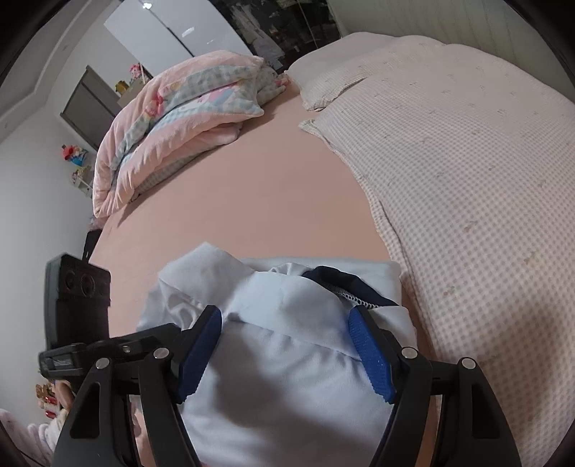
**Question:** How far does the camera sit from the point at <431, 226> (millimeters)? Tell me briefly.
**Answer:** Looking through the camera, the point at <431, 226> is about 147mm away.

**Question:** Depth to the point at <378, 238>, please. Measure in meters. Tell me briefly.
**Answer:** In this image, the depth of the point at <378, 238> is roughly 0.219m.

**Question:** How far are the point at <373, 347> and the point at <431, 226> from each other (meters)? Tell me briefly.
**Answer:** Measured in 3D, the distance from the point at <373, 347> to the point at <431, 226> is 0.121m.

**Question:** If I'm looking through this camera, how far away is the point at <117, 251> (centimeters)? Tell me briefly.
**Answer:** The camera is separated from the point at <117, 251> by 69.3cm.

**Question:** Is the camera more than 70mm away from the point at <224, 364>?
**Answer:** yes

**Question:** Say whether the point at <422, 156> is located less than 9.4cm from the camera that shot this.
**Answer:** no

